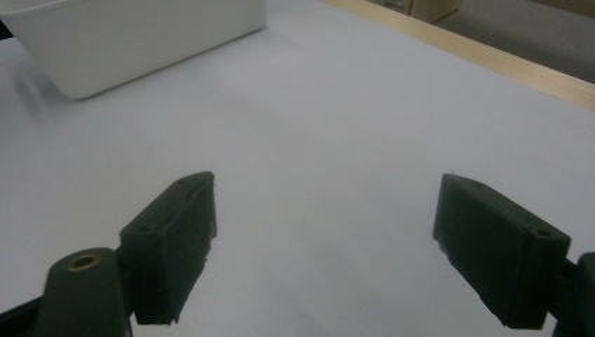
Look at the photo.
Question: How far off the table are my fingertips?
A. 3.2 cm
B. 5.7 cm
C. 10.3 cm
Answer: C

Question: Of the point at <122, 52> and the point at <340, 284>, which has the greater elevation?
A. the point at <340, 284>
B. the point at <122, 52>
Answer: B

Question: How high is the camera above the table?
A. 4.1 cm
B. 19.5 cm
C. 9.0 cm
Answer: B

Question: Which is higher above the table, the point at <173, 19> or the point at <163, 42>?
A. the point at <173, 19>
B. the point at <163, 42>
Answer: A

